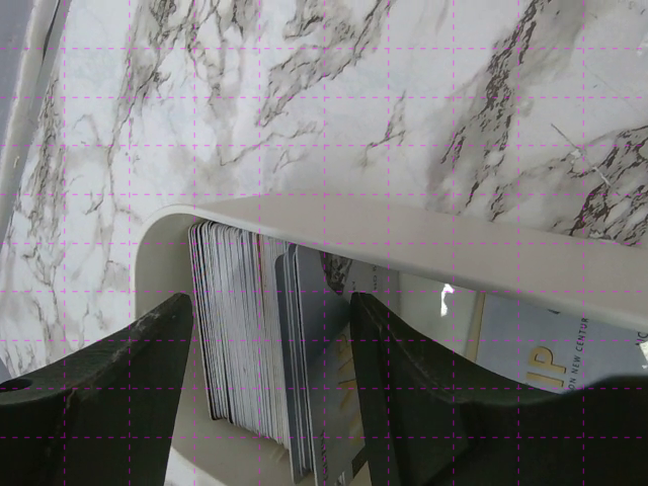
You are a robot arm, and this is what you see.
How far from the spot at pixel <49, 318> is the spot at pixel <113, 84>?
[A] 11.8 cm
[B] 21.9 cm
[B]

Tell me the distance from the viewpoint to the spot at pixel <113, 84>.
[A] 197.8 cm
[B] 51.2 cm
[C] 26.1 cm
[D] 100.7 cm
[C]

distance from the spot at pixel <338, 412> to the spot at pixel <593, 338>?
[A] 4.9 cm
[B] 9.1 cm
[B]

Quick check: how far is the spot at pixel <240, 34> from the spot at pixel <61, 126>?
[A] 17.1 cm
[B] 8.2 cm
[A]

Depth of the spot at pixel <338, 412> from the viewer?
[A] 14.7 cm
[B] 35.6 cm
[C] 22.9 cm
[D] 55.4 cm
[A]

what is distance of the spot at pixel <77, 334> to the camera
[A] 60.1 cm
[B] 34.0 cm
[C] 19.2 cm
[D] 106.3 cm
[B]

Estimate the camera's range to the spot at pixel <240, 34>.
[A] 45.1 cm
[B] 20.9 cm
[B]

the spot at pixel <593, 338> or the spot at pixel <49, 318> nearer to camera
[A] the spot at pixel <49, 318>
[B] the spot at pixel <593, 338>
[B]

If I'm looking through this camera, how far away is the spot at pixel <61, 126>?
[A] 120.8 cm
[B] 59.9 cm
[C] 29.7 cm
[C]

